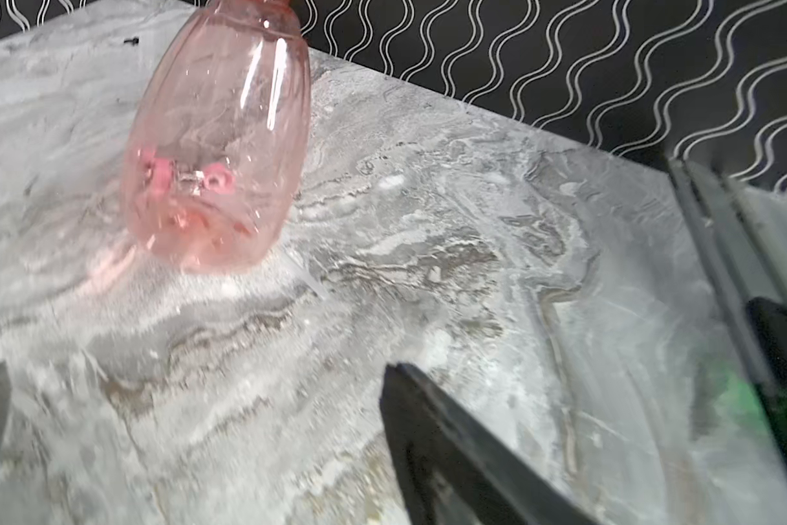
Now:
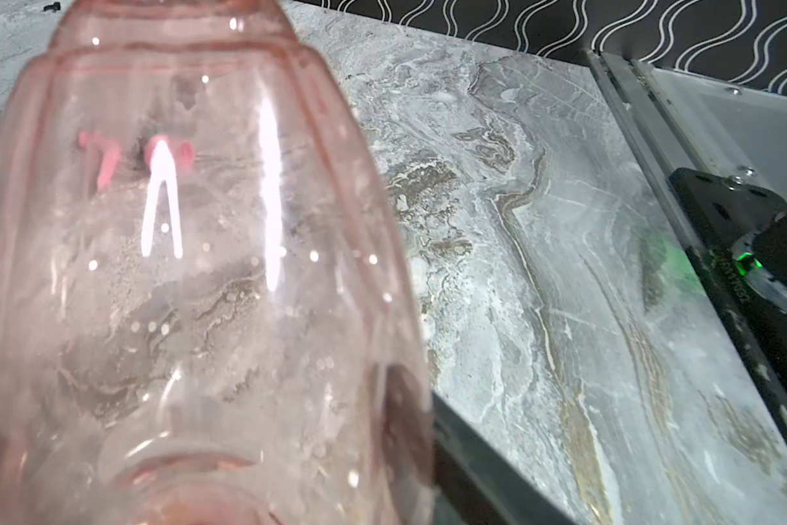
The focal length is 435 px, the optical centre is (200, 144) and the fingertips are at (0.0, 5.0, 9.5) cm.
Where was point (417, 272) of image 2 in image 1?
[440, 344]
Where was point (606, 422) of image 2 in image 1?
out of view
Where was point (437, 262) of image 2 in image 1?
[462, 339]
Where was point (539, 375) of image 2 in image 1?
[555, 475]
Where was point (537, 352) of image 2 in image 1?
[558, 451]
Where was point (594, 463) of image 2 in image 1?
out of view
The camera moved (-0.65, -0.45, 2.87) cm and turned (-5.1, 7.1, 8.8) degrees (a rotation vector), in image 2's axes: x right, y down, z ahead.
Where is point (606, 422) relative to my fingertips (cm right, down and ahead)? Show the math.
Same point in image 1: out of view, so can't triangulate
Depth by eye ≈ 22.5 cm
Right of the camera ≈ 21.0 cm
Down from the camera ≈ 13.5 cm
Offset = (right, down, depth) - fingertips = (21.0, 13.5, 22.5) - (0.0, 5.0, 9.5) = (21.0, 8.5, 13.0) cm
If I closed now, would that point be between the fingertips? no
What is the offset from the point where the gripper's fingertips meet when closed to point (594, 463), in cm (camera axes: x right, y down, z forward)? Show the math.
Same point in image 1: out of view, so can't triangulate
Depth by eye ≈ 21.1 cm
Right of the camera ≈ 19.2 cm
Down from the camera ≈ 14.5 cm
Offset = (right, down, depth) - fingertips = (19.2, 14.5, 21.1) - (0.0, 5.0, 9.5) = (19.2, 9.5, 11.6) cm
If I closed now, would that point be between the fingertips? no
